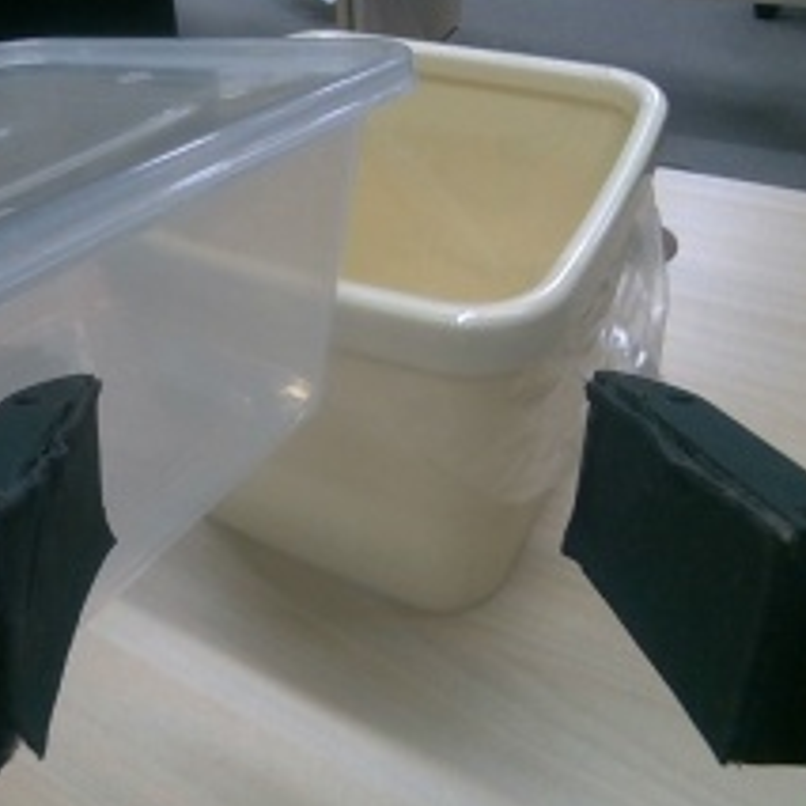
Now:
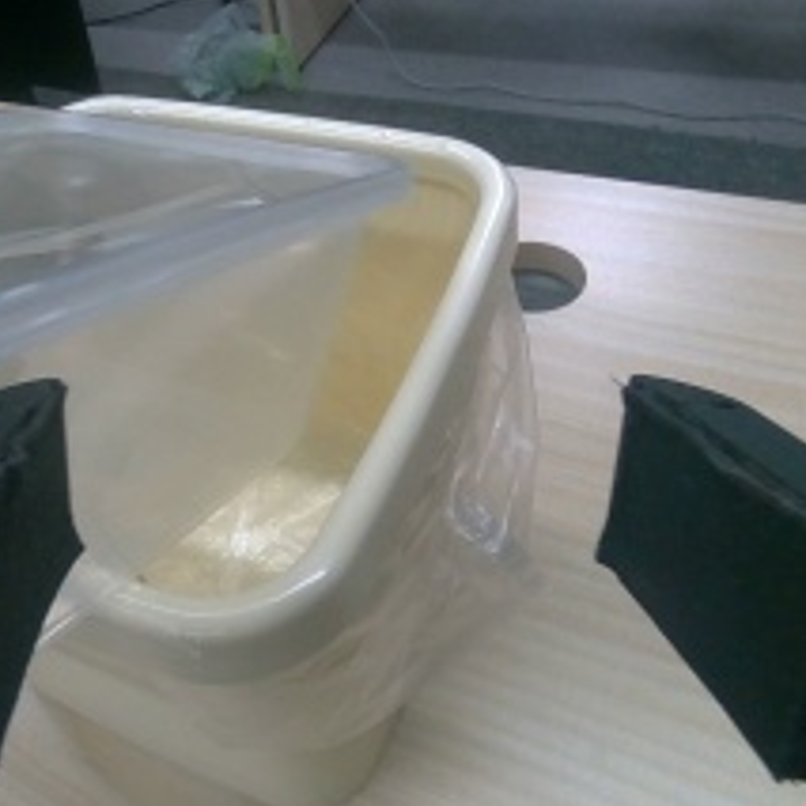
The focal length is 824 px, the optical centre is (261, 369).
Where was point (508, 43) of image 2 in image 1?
hidden
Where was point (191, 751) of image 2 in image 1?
[363, 543]
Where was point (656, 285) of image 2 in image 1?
[741, 257]
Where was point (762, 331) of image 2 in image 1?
out of view
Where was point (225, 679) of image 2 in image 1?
[477, 374]
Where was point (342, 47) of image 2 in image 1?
hidden
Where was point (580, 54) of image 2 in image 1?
hidden
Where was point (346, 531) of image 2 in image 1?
[570, 279]
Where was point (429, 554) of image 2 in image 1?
[594, 358]
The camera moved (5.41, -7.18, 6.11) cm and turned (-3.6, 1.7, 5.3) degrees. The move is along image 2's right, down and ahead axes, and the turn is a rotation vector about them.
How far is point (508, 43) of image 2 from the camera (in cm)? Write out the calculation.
Match in image 1: hidden, so can't triangulate
Estimated depth ≈ 186.1 cm
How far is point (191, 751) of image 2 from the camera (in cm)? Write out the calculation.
Match in image 1: (363, 543)
Lens distortion: small
Corrected for the turn = (363, 543) rotated by (3.6, -1.7, -5.3) degrees = (350, 480)
Parallax in y = 480 − 751 = -271 px
Pixels from centre = 480 − 369 = 111 px
Depth = (focal length × move down − pixels from centre × move ahead) ÷ parallax = (824 × (-7.18) − 111 × 6.11) ÷ (-271) = (-5916.32 − 678.21) ÷ (-271) = -6594.53 ÷ (-271) = 24.3 cm
